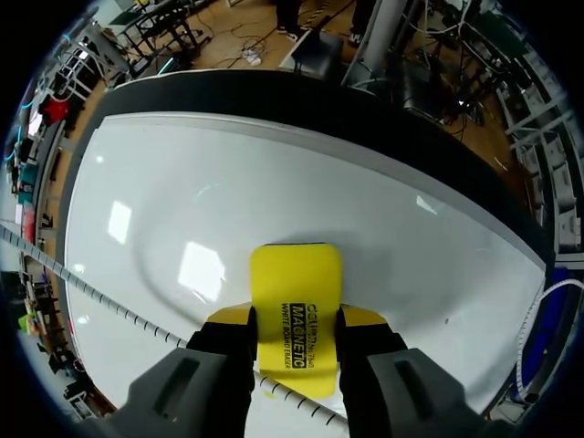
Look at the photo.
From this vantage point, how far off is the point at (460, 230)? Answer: Roughly 12.3 cm.
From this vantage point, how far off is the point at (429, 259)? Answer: Roughly 12.2 cm.
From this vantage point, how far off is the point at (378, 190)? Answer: Roughly 12.8 cm.
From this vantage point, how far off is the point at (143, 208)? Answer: Roughly 13.4 cm.
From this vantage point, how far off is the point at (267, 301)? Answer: Roughly 9.2 cm.
